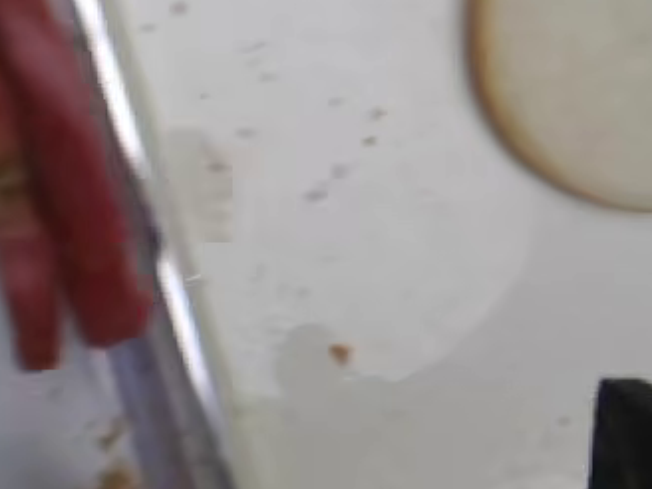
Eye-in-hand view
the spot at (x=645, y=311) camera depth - 28.7 centimetres
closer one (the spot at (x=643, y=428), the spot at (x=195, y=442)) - the spot at (x=643, y=428)
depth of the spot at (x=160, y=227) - 23.9 centimetres
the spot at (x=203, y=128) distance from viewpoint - 24.2 centimetres
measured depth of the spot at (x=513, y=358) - 27.9 centimetres
